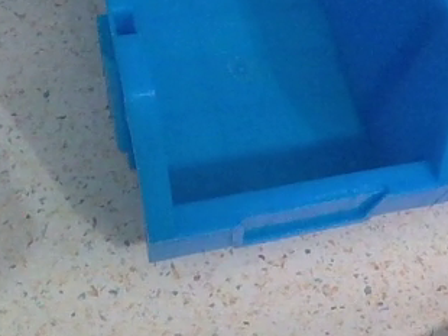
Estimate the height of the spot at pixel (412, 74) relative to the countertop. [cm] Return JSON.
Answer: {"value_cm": 7.3}
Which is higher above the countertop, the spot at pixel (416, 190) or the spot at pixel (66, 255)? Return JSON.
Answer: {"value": "spot at pixel (416, 190)"}
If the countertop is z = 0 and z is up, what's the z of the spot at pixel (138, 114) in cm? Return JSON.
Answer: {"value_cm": 10.2}
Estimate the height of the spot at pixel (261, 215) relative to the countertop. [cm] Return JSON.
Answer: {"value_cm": 5.0}
